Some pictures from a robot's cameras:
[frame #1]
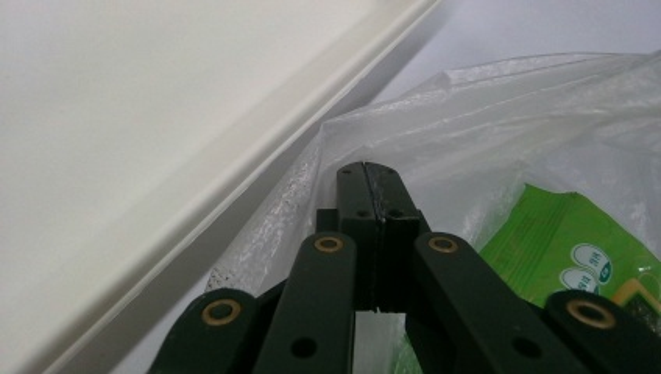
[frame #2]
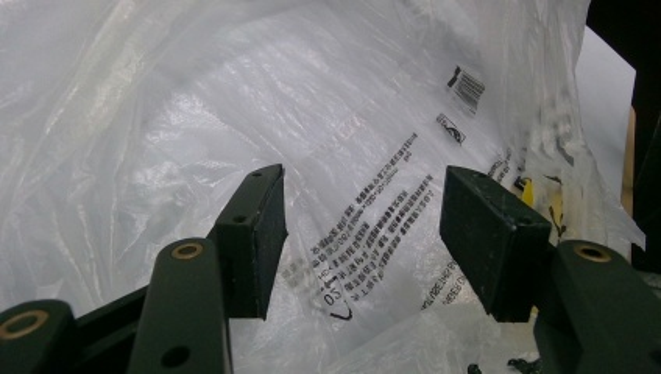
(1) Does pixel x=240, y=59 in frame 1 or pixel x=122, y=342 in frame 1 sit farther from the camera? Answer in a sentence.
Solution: Of pixel x=240, y=59 in frame 1 and pixel x=122, y=342 in frame 1, the more remote from the camera is pixel x=240, y=59 in frame 1.
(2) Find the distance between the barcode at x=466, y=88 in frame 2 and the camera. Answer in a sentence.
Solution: In camera coordinates, the barcode at x=466, y=88 in frame 2 has a depth of 22.6 centimetres.
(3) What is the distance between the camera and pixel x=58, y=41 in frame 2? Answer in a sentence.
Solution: In camera coordinates, pixel x=58, y=41 in frame 2 has a depth of 12.8 centimetres.
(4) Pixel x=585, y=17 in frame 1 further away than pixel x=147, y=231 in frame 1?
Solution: Yes
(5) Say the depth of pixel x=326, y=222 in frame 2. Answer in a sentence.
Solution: From the lens, pixel x=326, y=222 in frame 2 is about 14.1 centimetres away.
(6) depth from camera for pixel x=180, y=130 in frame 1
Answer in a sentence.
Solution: The photo places pixel x=180, y=130 in frame 1 at a depth of 10.6 centimetres.
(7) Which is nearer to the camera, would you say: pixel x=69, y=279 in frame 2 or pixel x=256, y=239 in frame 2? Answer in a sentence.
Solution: Of pixel x=69, y=279 in frame 2 and pixel x=256, y=239 in frame 2, the camera is closer to pixel x=256, y=239 in frame 2.
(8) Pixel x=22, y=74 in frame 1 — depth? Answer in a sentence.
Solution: The estimated depth of pixel x=22, y=74 in frame 1 from the camera is 9.9 centimetres.
